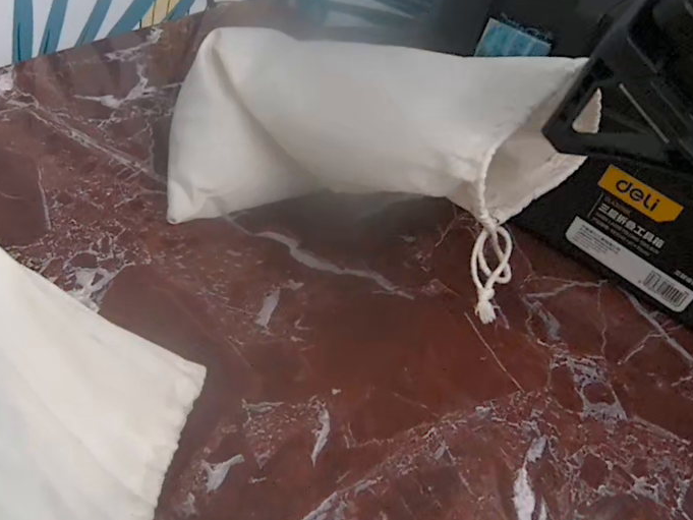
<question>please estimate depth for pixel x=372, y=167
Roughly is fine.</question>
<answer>Approximately 0.42 m</answer>
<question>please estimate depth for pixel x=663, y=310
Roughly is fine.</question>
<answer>Approximately 0.54 m</answer>
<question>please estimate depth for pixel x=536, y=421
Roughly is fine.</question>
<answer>Approximately 0.44 m</answer>
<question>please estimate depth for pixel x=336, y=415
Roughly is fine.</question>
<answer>Approximately 0.40 m</answer>
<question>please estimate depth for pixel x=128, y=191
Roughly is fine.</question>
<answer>Approximately 0.49 m</answer>
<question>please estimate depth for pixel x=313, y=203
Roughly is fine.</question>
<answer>Approximately 0.53 m</answer>
